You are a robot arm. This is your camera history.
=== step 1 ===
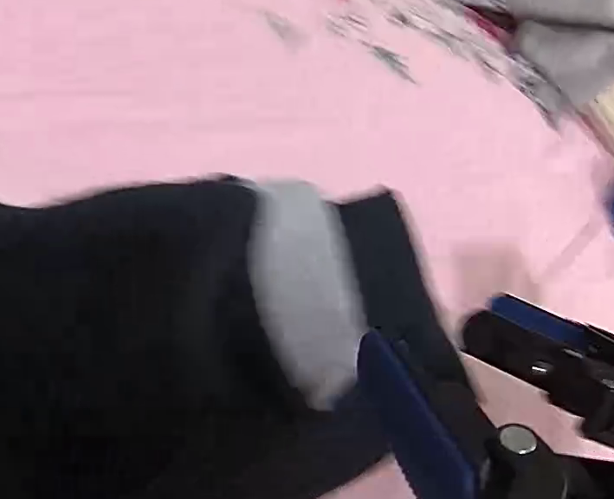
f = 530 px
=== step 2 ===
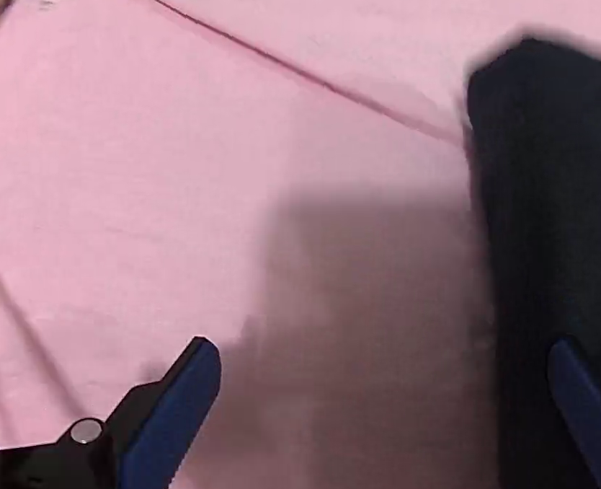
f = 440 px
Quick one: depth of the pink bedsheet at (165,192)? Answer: The camera is 7.5 in from the pink bedsheet at (165,192).
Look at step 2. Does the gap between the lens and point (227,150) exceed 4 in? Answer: Yep
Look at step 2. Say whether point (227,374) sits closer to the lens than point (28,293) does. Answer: Yep
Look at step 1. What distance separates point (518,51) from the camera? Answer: Point (518,51) sits about 23.8 in away.
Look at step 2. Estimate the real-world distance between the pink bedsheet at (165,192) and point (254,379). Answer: Around 3.5 in.
